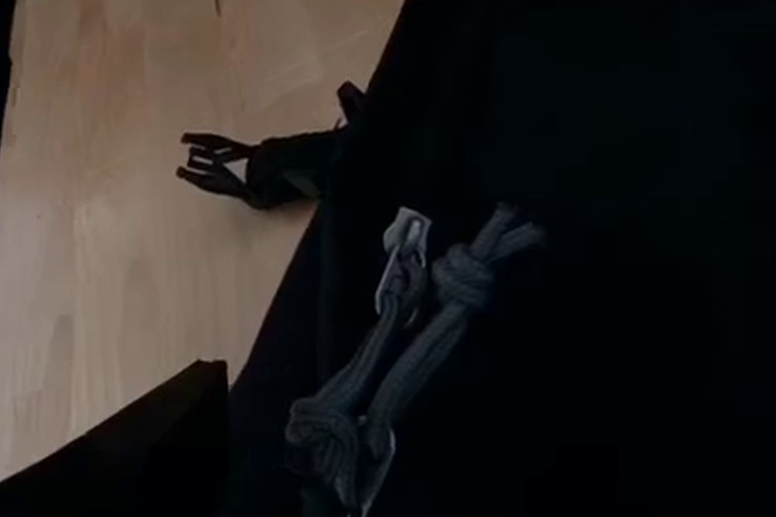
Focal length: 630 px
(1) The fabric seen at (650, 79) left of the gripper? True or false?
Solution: False.
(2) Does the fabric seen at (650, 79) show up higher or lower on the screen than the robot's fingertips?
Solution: Higher.
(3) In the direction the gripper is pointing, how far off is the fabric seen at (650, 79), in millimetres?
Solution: 81
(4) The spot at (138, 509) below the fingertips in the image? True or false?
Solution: True.
